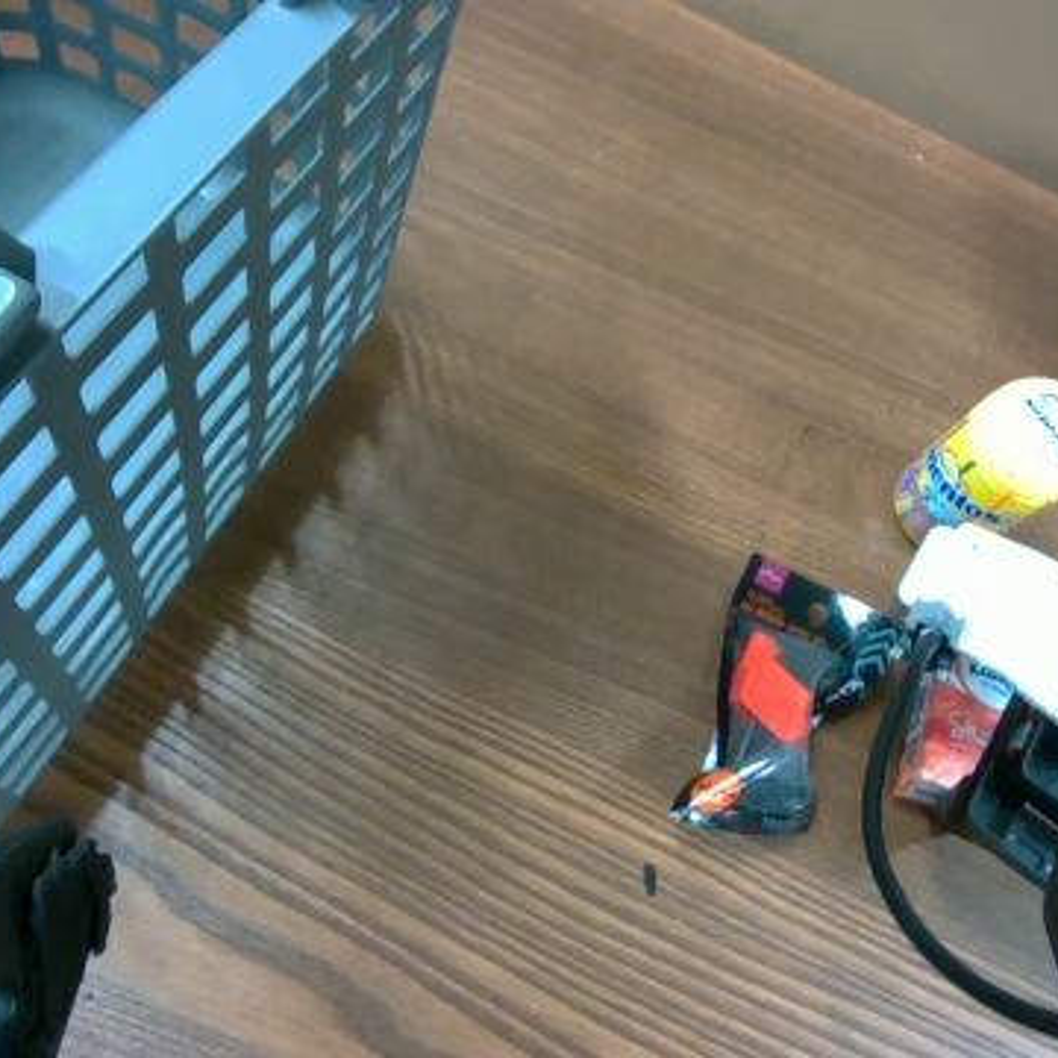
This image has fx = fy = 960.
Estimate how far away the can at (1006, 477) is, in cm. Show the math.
True size ≈ 5.2 cm
Edge pixels: (959, 424), (1035, 510)
Size in pixels = √((1035 - 959)² + (510 - 424)²) = 115 px
Depth = focal length · true size / size in pixels = 960 · 5.2 / 115 = 43.4 cm
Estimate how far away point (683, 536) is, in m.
0.476
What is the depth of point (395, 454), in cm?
45.9
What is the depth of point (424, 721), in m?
0.409
